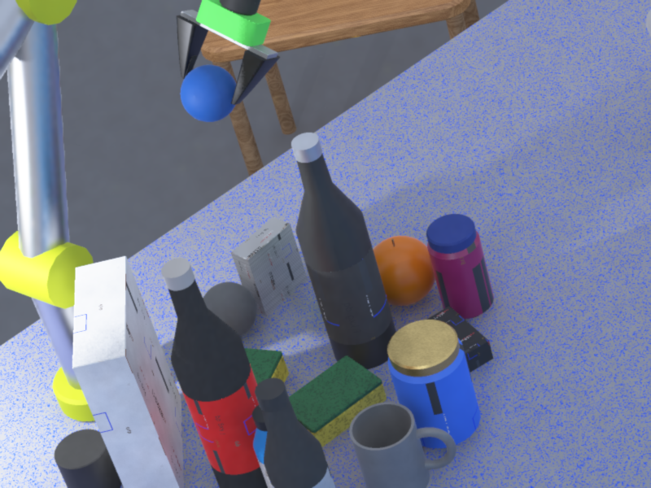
- How far is the bottle at x=214, y=381 from where the picture was taken?
A) 4.40 metres B) 2.00 metres C) 9.66 metres
- B) 2.00 metres
- Say the depth of the cylinder at x=86, y=461.
A) 3.81 metres B) 2.13 metres
- B) 2.13 metres
- Which has the larger distance to the camera, pixel x=8, y=296 or the box at x=127, y=376?
A) pixel x=8, y=296 B) the box at x=127, y=376
- A) pixel x=8, y=296
- please estimate depth for the ball at x=233, y=305
A) 2.28 metres B) 1.27 metres
- A) 2.28 metres
- Is it more than 3.6 metres from the camera to pixel x=38, y=231?
A) No B) Yes
- A) No
- How far off is pixel x=331, y=218 from whoever took this picture?
A) 2.10 metres B) 1.35 metres
- A) 2.10 metres
